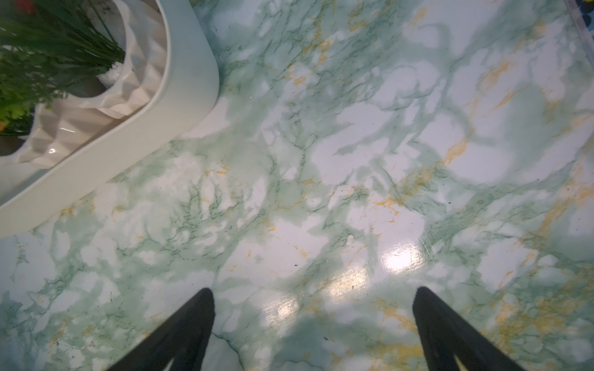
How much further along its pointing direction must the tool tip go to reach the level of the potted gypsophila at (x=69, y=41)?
8.2 centimetres
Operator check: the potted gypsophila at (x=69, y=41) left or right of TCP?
Left
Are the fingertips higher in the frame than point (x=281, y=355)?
Yes
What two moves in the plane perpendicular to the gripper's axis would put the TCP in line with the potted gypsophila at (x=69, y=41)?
Left by 14.3 centimetres, then up by 10.2 centimetres
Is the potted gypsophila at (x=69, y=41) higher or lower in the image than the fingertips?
Higher
